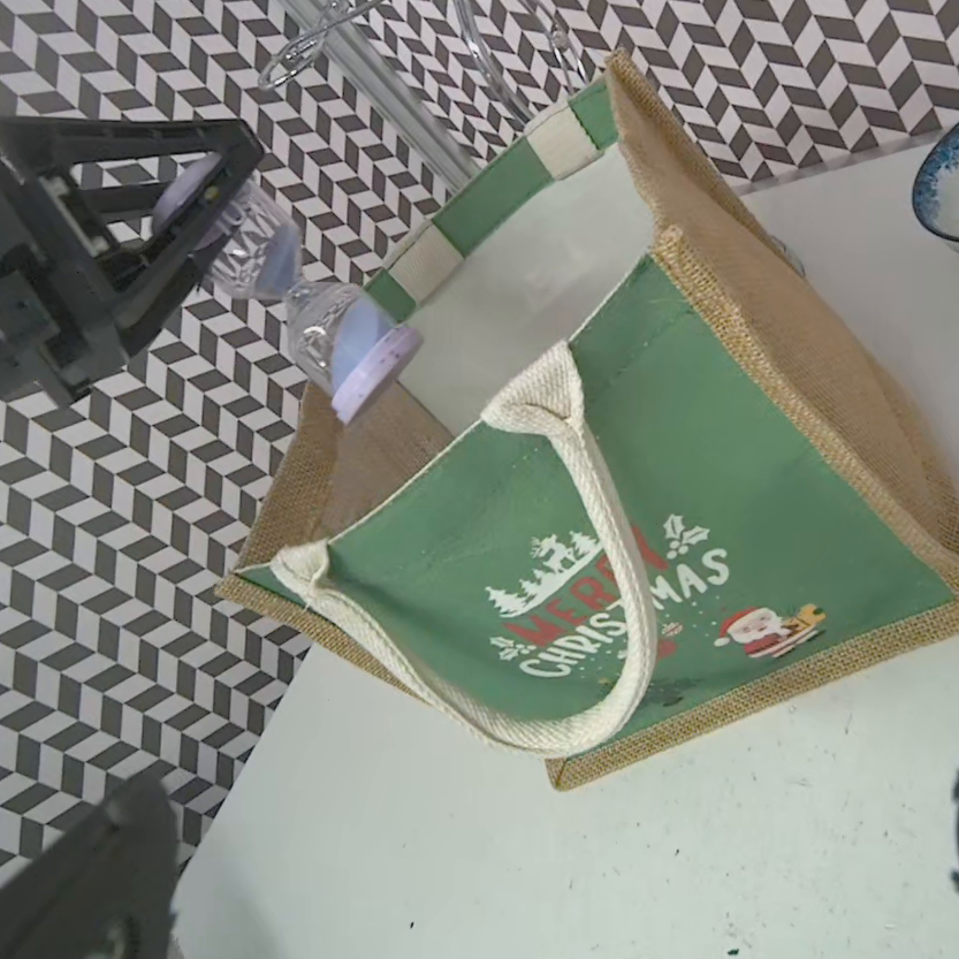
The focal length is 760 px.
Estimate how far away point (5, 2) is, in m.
0.64
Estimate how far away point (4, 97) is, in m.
0.64
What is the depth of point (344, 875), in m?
0.51
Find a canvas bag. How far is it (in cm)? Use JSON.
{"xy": [680, 535], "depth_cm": 31.4}
